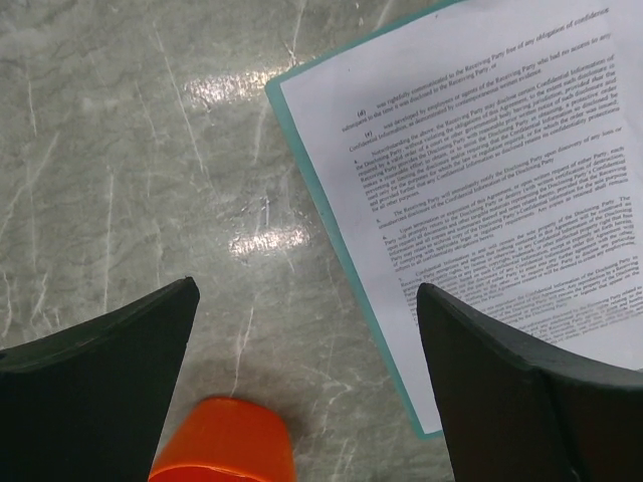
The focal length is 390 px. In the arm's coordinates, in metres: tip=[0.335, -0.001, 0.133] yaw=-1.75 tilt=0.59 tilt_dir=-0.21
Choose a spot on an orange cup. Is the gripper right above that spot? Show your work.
Orange cup: pixel (231, 441)
Going straight down, the gripper lands at: (310, 217)
Error right in the picture ≈ -0.053 m
Error up in the picture ≈ -0.146 m
Picture right, in the arm's axes = (cos(yaw), sin(yaw)) = (cos(-1.75), sin(-1.75)) = (-0.178, -0.984)
Picture up, in the arm's axes = (-sin(yaw), cos(yaw)) = (0.984, -0.178)
Move = error right · picture right + error up · picture up = -0.053 · (-0.178, -0.984) + (-0.146) · (0.984, -0.178) = (-0.134, 0.078) m
Goal = tip + move = (0.335, -0.001) + (-0.134, 0.078) = (0.201, 0.077) m
Length of the move = √((-0.134)² + 0.078²) = 0.155 m
Lined up (within 0.02 m)? 0.155 ≥ 0.02, so no
